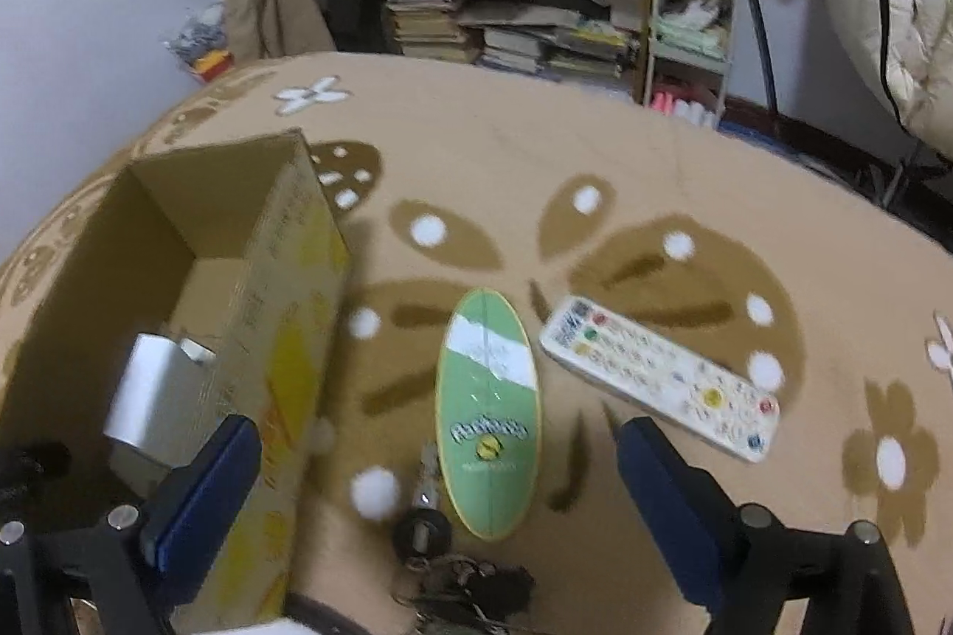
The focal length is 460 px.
If this photo were flipped vertically, which side would the white remote be on, right or left?
Answer:
Right.
If this photo were flipped top to bottom, which half would the white remote appear in, right or left?
Answer:
Right.
